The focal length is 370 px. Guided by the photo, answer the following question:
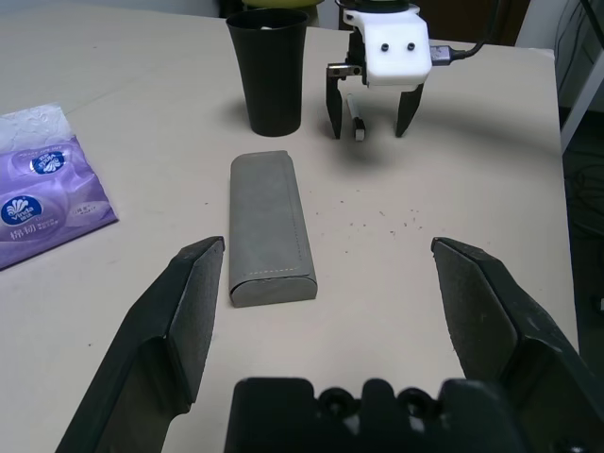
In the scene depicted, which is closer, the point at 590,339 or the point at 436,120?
the point at 436,120

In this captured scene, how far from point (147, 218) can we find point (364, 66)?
0.720 feet

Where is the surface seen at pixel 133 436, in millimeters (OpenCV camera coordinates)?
(-32, 40, 70)

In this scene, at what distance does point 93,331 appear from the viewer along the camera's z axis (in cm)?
24.0

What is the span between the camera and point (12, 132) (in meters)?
0.278

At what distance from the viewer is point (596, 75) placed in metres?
1.360

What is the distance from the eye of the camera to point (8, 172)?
265 millimetres

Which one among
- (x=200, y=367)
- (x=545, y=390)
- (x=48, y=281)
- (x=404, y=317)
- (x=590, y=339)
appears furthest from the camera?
(x=590, y=339)

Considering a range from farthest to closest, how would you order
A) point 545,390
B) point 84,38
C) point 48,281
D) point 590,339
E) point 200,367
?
point 590,339 → point 84,38 → point 48,281 → point 200,367 → point 545,390

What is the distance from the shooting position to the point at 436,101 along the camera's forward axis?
1.534ft

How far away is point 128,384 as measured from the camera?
6.9cm

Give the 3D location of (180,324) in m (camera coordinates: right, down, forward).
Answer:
(-0.028, 0.022, 0.085)

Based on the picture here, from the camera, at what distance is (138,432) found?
7.2cm

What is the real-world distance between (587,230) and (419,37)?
142.5cm

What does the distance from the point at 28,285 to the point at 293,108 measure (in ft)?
0.951

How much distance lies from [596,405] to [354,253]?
0.223m

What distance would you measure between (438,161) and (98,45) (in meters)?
0.644

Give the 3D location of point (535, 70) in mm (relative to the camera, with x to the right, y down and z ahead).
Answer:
(334, -226, 527)

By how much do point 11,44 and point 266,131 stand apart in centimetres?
61.1

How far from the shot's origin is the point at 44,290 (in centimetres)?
26.6

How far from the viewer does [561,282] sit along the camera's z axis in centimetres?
25.4

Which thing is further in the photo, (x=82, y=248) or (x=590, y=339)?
(x=590, y=339)
